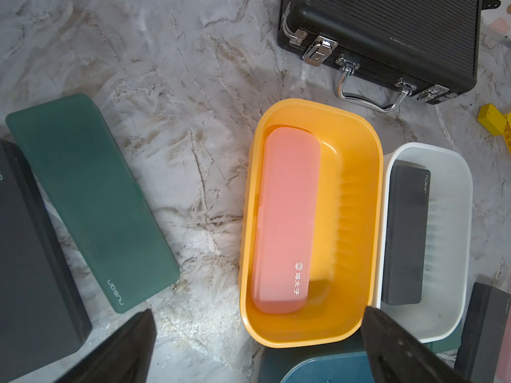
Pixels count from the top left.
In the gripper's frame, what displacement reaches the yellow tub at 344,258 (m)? 0.118m to the right, 0.114m down, 0.167m forward
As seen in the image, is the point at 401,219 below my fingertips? no
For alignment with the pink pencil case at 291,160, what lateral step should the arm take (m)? 0.040m to the right
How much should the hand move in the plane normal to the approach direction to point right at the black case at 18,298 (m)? 0.212m to the left, 0.070m down
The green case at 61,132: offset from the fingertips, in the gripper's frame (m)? 0.183m to the left, 0.051m up, 0.141m forward
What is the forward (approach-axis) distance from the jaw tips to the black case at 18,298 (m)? 0.070m
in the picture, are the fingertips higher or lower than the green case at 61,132 lower
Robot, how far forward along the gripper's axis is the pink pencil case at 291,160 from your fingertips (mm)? 198mm
